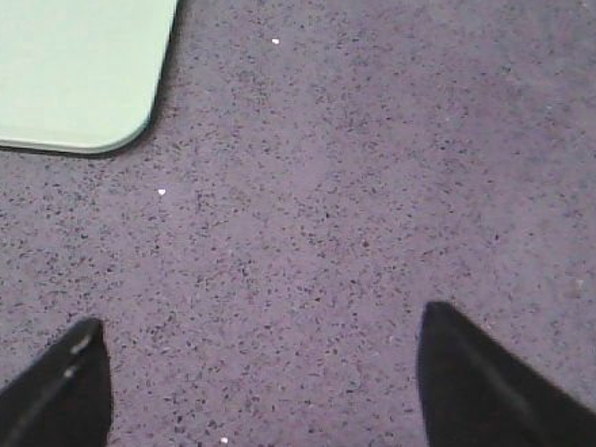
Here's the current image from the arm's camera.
Lining up the fingers on the light-green tray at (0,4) means moving them 181 millimetres left and 21 millimetres up.
For the fingertips to be even with the light-green tray, the arm must advance 371 millimetres.
